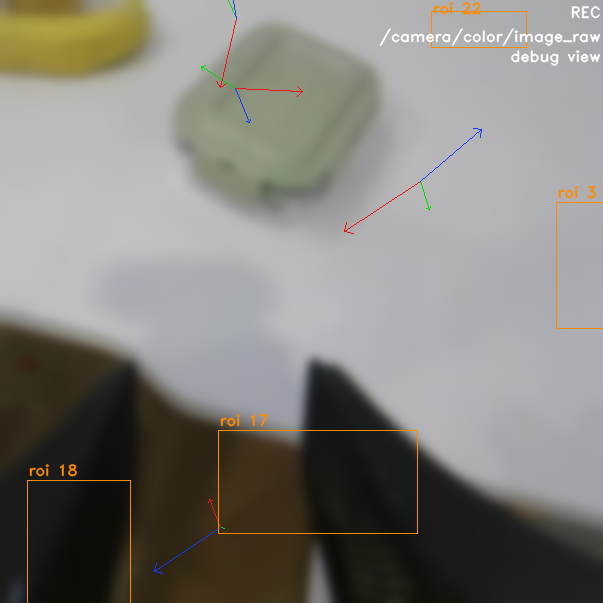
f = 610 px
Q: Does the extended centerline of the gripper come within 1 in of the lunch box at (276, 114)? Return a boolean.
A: False
